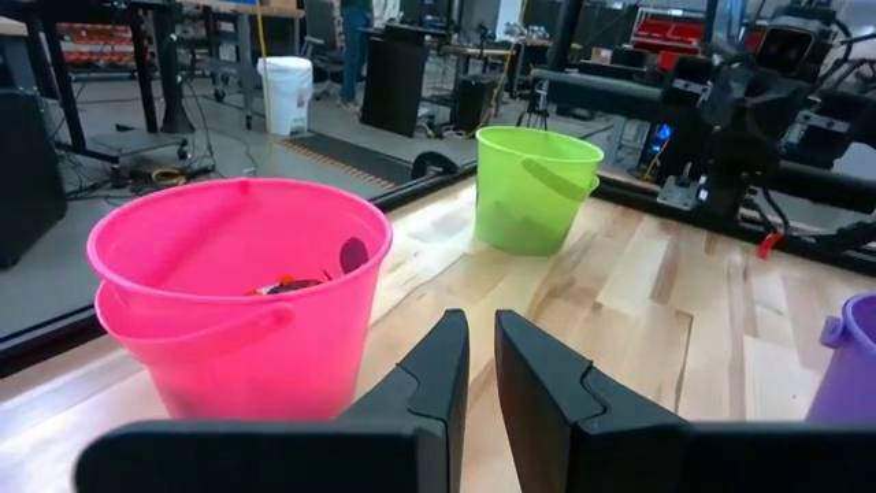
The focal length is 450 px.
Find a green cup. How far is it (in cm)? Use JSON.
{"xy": [537, 165], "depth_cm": 43.9}
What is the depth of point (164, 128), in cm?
327.9
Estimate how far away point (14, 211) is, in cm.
177.6
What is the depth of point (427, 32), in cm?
414.4
